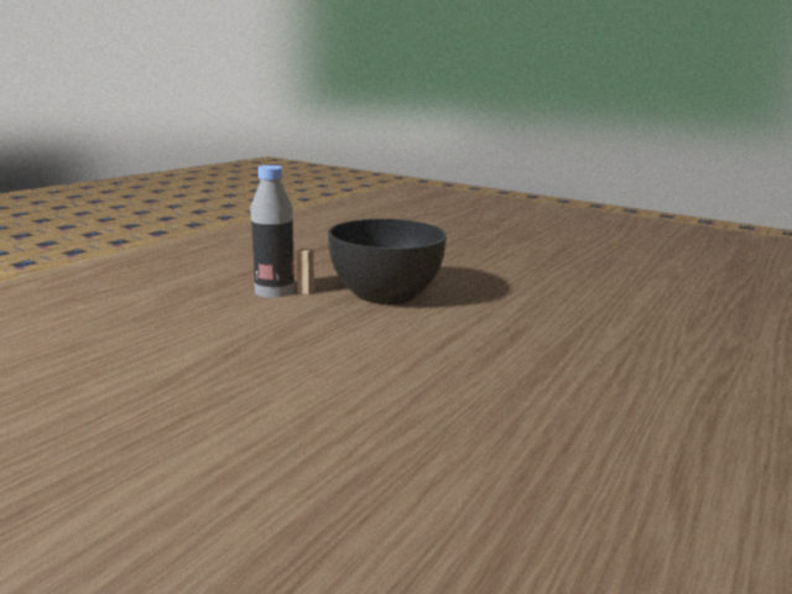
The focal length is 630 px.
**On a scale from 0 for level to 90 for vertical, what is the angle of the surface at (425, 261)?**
83 deg

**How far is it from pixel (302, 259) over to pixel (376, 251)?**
13 centimeters

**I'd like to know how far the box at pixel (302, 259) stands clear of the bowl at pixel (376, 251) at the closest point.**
2 centimeters

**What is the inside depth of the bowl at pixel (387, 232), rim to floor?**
8 centimeters

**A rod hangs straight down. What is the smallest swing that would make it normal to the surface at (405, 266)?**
82 deg

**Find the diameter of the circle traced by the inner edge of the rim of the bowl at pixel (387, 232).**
15 centimeters

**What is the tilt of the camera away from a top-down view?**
70 deg

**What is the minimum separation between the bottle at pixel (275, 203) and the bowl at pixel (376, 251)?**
5 centimeters

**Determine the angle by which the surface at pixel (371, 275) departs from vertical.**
16 deg

